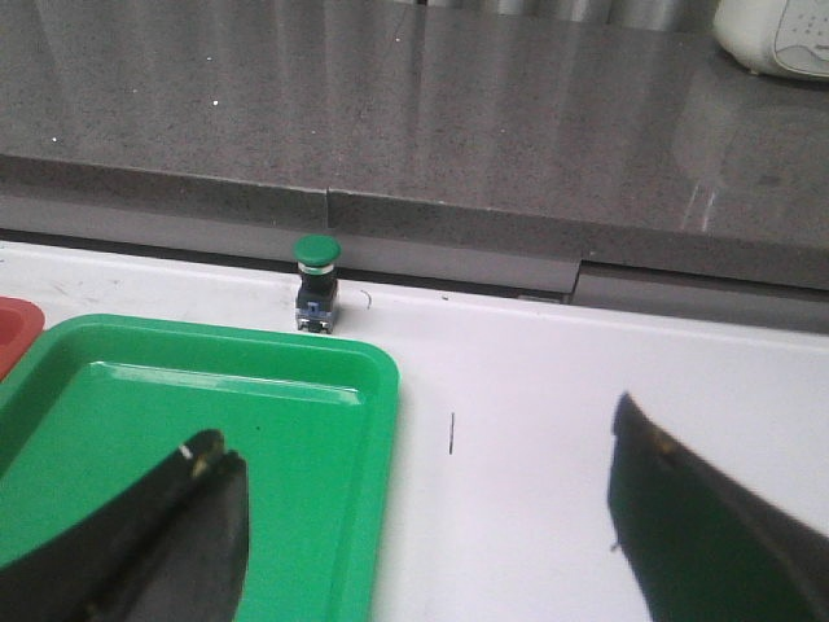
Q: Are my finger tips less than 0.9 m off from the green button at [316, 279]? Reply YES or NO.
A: YES.
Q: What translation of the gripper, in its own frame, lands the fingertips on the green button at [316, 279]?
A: 0.080 m left, 0.094 m down, 0.379 m forward.
